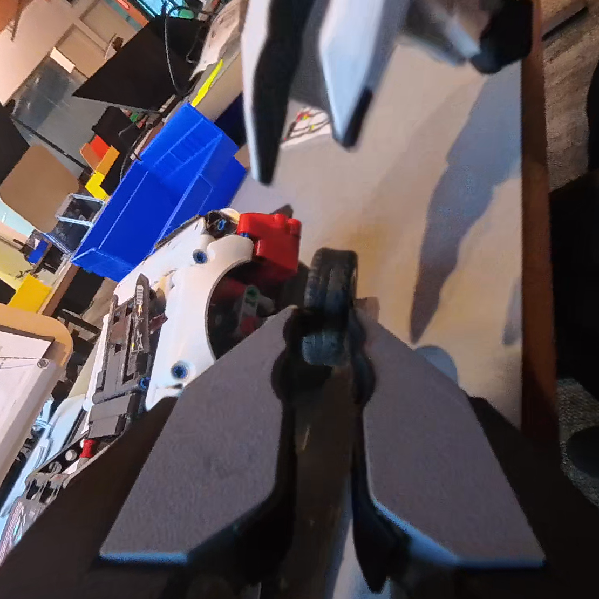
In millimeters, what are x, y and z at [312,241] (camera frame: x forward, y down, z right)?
(334, -40, 11)

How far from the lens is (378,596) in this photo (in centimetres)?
13.7

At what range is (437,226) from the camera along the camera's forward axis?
0.228 metres

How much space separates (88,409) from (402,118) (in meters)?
0.281

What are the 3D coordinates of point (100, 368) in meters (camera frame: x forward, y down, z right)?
(0.211, 0.035, -0.094)

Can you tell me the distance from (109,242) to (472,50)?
27.89 inches

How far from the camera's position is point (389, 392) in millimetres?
93

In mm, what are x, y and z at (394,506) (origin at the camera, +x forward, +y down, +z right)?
(66, 34, 16)

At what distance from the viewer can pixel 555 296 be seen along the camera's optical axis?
0.915 ft

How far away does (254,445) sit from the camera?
8.0 centimetres

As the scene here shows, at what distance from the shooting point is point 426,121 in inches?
11.88

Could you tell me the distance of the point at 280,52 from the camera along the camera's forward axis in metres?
0.170

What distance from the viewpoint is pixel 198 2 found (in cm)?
381.8

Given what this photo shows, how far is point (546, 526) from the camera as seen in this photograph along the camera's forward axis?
0.202 ft
